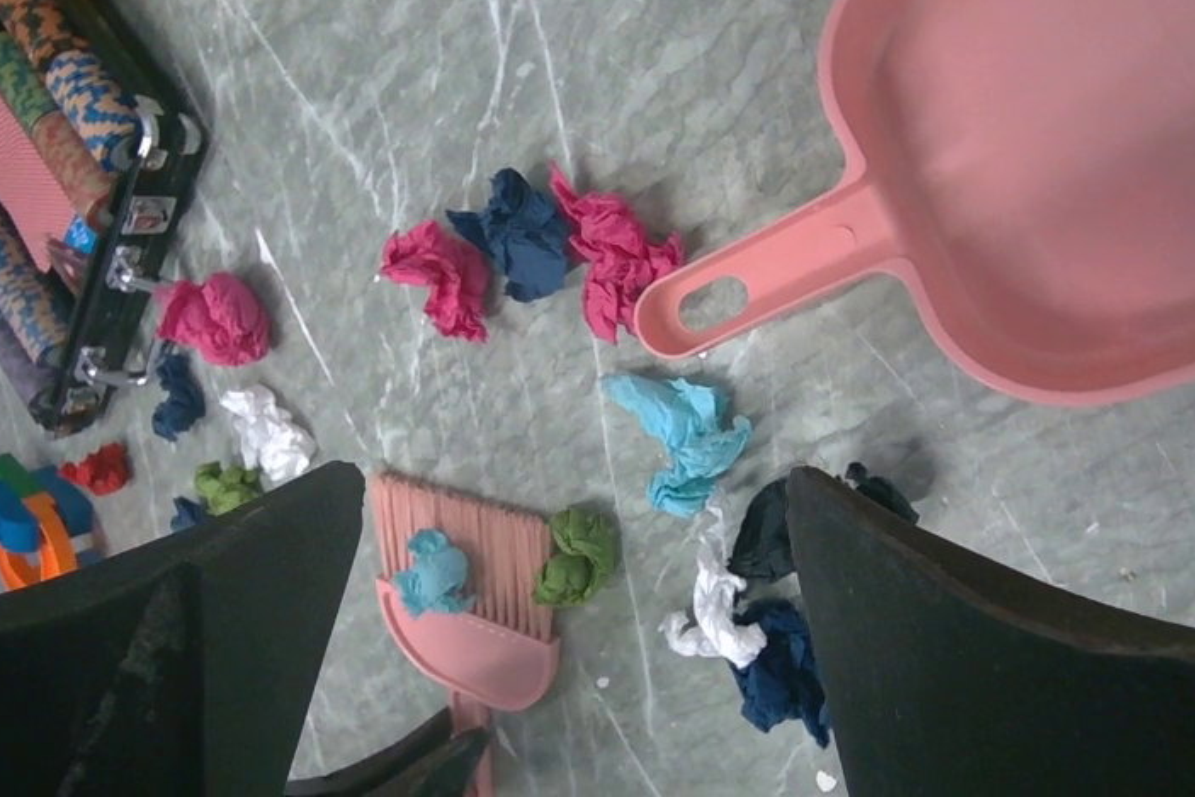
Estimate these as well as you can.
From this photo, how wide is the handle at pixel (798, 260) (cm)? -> I'd say 2.6 centimetres.
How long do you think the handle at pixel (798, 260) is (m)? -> I'd put the handle at pixel (798, 260) at 0.082 metres.
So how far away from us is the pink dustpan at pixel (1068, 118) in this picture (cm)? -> It's 20.6 centimetres away.
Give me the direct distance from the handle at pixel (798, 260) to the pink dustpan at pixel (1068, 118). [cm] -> 8.3 centimetres or so.
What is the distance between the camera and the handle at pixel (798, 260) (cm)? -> Close to 22.5 centimetres.
